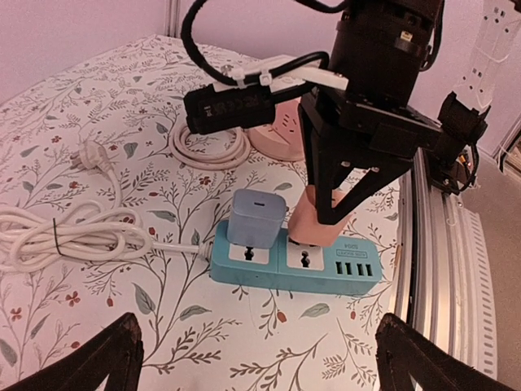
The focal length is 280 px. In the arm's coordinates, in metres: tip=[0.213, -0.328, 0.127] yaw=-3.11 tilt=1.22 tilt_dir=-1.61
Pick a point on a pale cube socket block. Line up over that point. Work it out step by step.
Pale cube socket block: pixel (306, 231)
Where the gripper would land: (227, 374)
Offset right in the picture ~ 0.053 m
Offset up in the picture ~ 0.107 m
Picture right, in the arm's axes = (cos(yaw), sin(yaw)) = (cos(-3.11), sin(-3.11)) = (-1.000, -0.032)
Picture up, in the arm's axes = (-sin(yaw), cos(yaw)) = (0.032, -1.000)
Move = offset right * picture right + offset up * picture up = 0.053 * (-1.000, -0.032) + 0.107 * (0.032, -1.000) = (-0.050, -0.109) m
Target = tip + move = (0.213, -0.328) + (-0.050, -0.109) = (0.163, -0.437) m
Length of the move = sqrt((-0.050)**2 + (-0.109)**2) = 0.120 m
Lined up before moving (within 0.02 m)? 0.120 >= 0.02, so no
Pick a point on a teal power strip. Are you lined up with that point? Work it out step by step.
Teal power strip: pixel (350, 272)
Where the gripper would land: (227, 374)
Offset right in the picture ~ 0.103 m
Offset up in the picture ~ 0.086 m
Picture right, in the arm's axes = (cos(yaw), sin(yaw)) = (cos(-3.11), sin(-3.11)) = (-1.000, -0.032)
Picture up, in the arm's axes = (-sin(yaw), cos(yaw)) = (0.032, -1.000)
Move = offset right * picture right + offset up * picture up = 0.103 * (-1.000, -0.032) + 0.086 * (0.032, -1.000) = (-0.100, -0.089) m
Target = tip + move = (0.213, -0.328) + (-0.100, -0.089) = (0.113, -0.417) m
Length of the move = sqrt((-0.100)**2 + (-0.089)**2) = 0.134 m
Lined up (within 0.02 m)? 0.134 >= 0.02, so no
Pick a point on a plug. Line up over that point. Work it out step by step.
Plug: pixel (91, 156)
Where the gripper would land: (227, 374)
Offset right in the picture ~ -0.178 m
Offset up in the picture ~ 0.199 m
Picture right, in the arm's axes = (cos(yaw), sin(yaw)) = (cos(-3.11), sin(-3.11)) = (-1.000, -0.032)
Picture up, in the arm's axes = (-sin(yaw), cos(yaw)) = (0.032, -1.000)
Move = offset right * picture right + offset up * picture up = -0.178 * (-1.000, -0.032) + 0.199 * (0.032, -1.000) = (0.184, -0.193) m
Target = tip + move = (0.213, -0.328) + (0.184, -0.193) = (0.397, -0.521) m
Length of the move = sqrt(0.184**2 + (-0.193)**2) = 0.267 m
Lined up before moving (within 0.02 m)? 0.267 >= 0.02, so no
